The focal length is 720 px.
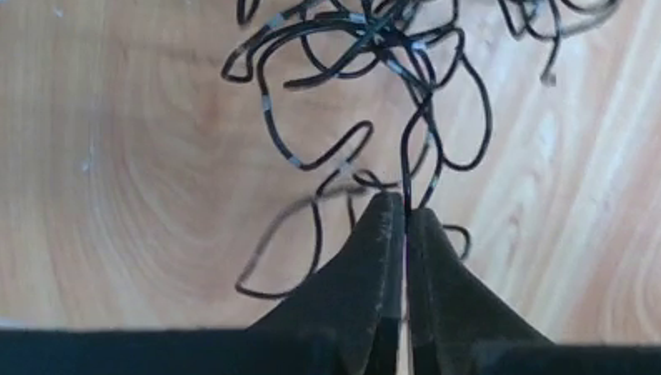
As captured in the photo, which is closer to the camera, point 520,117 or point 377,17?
point 377,17

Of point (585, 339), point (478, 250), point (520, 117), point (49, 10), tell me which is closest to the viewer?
point (49, 10)

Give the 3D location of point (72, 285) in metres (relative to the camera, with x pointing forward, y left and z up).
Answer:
(0.206, 0.069, -0.026)

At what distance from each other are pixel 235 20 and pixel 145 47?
22 mm

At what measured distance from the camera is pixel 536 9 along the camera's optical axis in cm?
17.8

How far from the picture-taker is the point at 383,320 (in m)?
0.09

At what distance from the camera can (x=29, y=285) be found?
0.670 feet

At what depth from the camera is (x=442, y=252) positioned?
112 mm

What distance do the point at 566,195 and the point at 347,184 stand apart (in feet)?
0.22

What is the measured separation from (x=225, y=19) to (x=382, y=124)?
0.05 m

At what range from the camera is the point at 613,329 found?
23.8 centimetres

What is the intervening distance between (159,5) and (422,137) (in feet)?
0.24

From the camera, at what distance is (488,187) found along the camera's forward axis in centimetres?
20.4

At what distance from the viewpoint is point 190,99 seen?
0.18 metres

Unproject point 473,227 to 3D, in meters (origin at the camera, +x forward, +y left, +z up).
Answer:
(0.211, -0.043, -0.012)

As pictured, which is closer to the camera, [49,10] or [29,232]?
[49,10]

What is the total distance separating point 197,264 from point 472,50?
9.5 cm

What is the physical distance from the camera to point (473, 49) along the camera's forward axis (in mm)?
182

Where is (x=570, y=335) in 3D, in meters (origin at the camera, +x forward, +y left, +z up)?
(0.237, -0.080, -0.049)

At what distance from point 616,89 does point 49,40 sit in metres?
0.15

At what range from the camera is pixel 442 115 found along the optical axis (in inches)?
7.52

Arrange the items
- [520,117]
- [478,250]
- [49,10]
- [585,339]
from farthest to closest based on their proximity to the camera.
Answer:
[585,339] > [478,250] > [520,117] > [49,10]

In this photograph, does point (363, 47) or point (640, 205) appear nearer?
point (363, 47)
